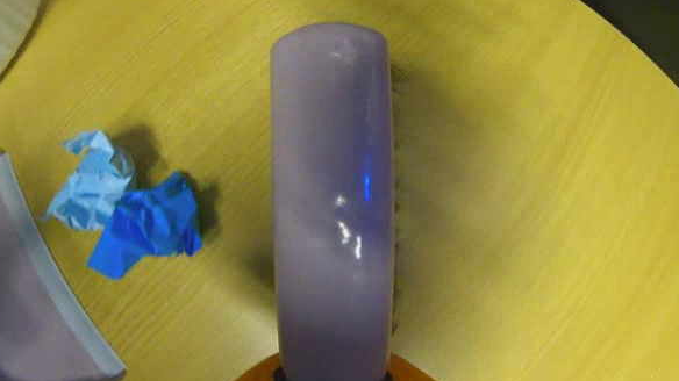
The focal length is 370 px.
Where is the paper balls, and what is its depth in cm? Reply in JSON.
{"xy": [124, 209], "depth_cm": 17.3}
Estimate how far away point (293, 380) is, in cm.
10.8
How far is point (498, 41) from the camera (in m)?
0.212
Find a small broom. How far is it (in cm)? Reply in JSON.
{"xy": [334, 215], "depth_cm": 9.8}
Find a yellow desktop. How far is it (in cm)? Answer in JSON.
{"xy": [560, 180], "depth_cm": 19.6}
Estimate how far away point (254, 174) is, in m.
0.204
